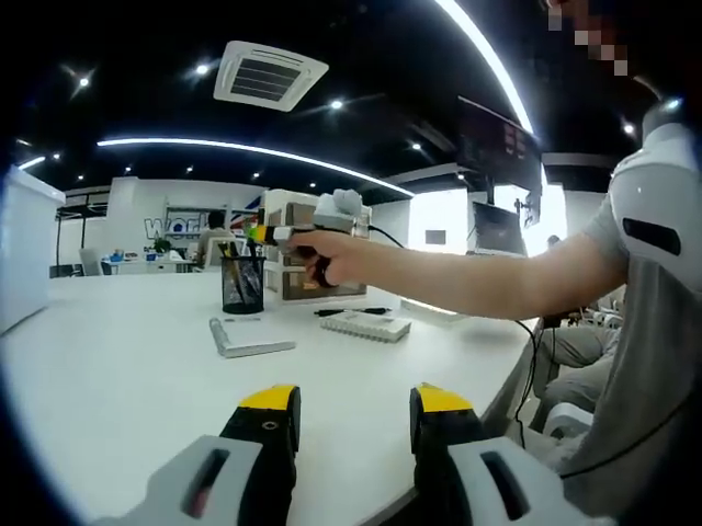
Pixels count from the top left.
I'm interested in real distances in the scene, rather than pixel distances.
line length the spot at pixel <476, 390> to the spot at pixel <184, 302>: 20.2 inches
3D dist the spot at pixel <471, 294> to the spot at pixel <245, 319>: 12.1 inches
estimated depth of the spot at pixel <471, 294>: 10.5 inches
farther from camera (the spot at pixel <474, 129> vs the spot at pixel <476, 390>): The spot at pixel <474, 129>
